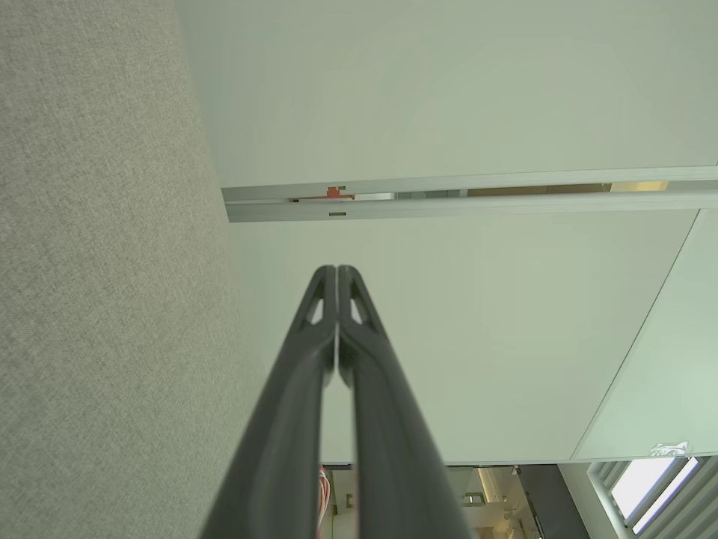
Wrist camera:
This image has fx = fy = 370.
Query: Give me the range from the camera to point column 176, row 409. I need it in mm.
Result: 276 millimeters
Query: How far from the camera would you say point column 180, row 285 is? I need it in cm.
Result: 28.6 centimeters
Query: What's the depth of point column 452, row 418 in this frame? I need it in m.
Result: 1.165 meters
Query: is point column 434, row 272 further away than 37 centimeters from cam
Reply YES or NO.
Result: YES
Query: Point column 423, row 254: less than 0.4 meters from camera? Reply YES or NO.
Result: NO
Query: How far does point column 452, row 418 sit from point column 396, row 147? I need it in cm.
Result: 86.5 centimeters
